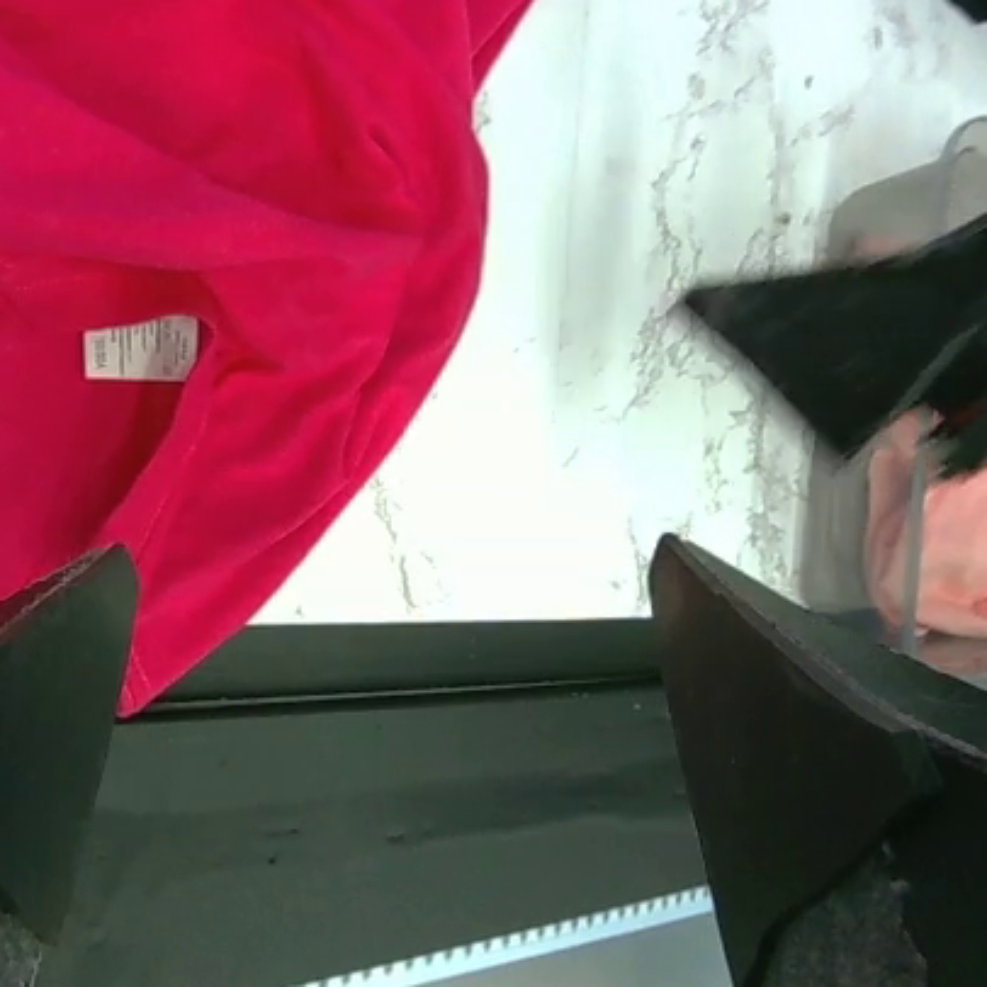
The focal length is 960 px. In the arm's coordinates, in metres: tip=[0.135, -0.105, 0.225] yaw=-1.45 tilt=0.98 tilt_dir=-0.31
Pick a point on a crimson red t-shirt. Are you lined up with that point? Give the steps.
Crimson red t-shirt: pixel (47, 244)
Spot straight below the gripper: (67, 498)
Error right in the picture ~ -0.013 m
Error up in the picture ~ 0.080 m
Picture right, in the arm's axes = (cos(yaw), sin(yaw)) = (cos(-1.45), sin(-1.45)) = (0.121, -0.993)
Picture up, in the arm's axes = (-sin(yaw), cos(yaw)) = (0.993, 0.121)
Move = error right * picture right + error up * picture up = -0.013 * (0.121, -0.993) + 0.080 * (0.993, 0.121) = (0.078, 0.023) m
Target = tip + move = (0.135, -0.105) + (0.078, 0.023) = (0.213, -0.082) m
Distance to move = sqrt(0.078**2 + 0.023**2) = 0.081 m
Lined up (within 0.02 m)? 0.081 >= 0.02, so no
